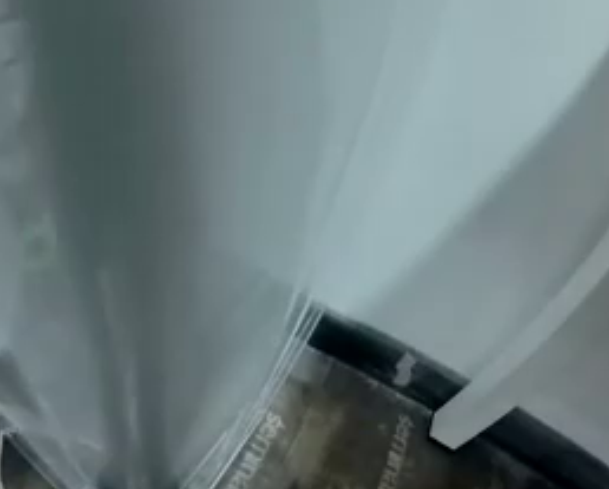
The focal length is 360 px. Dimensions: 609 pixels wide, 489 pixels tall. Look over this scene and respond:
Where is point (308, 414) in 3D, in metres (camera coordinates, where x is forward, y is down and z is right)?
(0.541, 0.260, 0.019)

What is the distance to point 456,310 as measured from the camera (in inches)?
21.34

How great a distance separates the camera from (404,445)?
555 mm

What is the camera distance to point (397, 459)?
53.1 centimetres

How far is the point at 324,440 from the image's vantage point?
0.52m

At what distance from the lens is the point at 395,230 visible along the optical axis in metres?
0.52

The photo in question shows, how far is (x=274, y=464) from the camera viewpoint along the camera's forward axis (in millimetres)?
459

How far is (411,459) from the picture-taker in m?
0.54

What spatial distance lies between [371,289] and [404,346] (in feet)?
0.37

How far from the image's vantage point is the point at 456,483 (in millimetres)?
533

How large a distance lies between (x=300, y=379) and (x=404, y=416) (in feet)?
0.62

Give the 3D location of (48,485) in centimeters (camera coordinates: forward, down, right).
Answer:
(30.2, 30.7, -30.2)

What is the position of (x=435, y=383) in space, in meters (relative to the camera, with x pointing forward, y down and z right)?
(0.600, 0.215, 0.227)

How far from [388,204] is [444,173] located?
0.263 ft

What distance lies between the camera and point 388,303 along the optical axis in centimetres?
57.3
